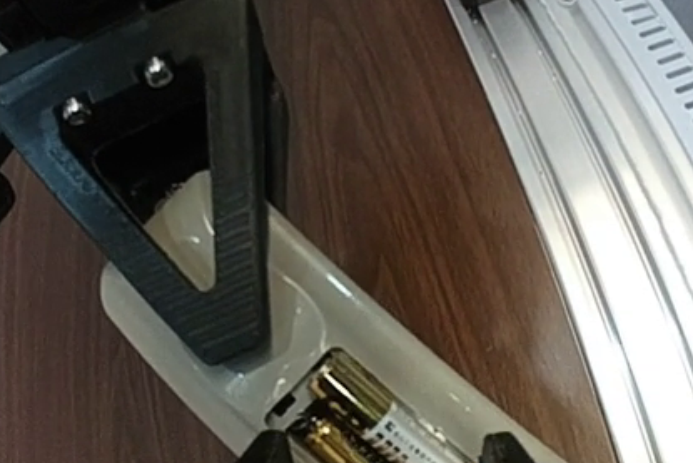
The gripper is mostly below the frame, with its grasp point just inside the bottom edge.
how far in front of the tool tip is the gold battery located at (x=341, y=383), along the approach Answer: approximately 0.018 m
